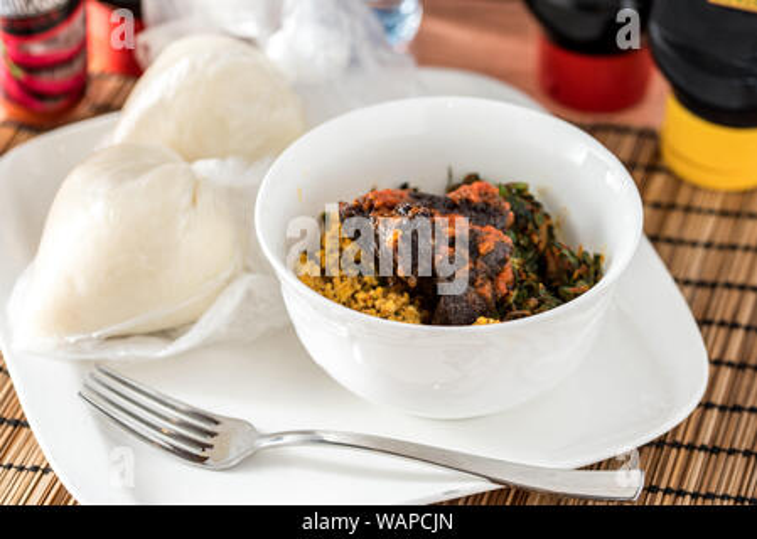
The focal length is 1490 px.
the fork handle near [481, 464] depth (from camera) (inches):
20
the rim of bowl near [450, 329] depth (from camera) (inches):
19
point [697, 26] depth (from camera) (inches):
24
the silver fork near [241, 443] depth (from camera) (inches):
20
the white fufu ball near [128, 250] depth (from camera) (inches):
21
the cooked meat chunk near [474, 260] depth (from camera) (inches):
20
